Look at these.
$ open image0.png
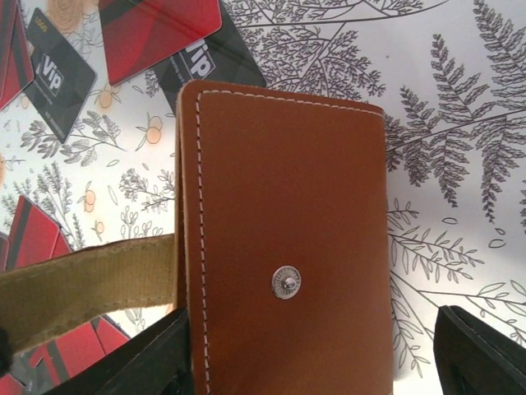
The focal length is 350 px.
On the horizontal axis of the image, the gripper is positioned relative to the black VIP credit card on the right.
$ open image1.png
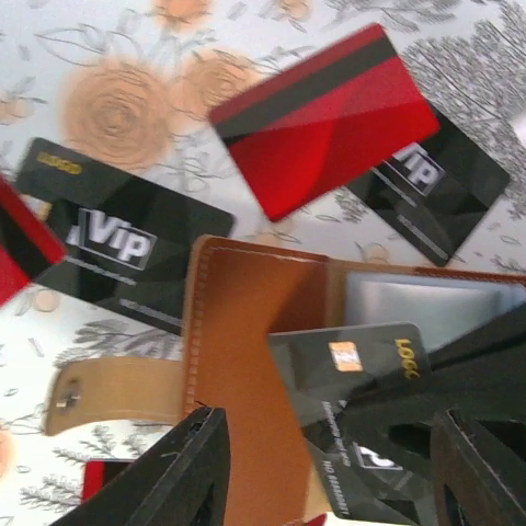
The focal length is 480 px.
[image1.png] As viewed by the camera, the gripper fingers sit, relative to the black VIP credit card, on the right.
